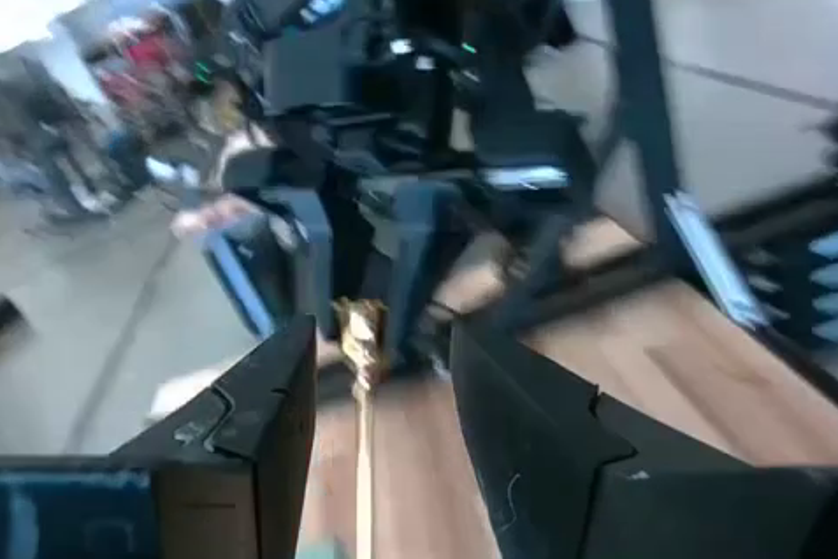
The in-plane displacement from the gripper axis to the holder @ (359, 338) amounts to 0.001 m to the left and 0.068 m down.
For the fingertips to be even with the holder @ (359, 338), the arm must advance 0.133 m.
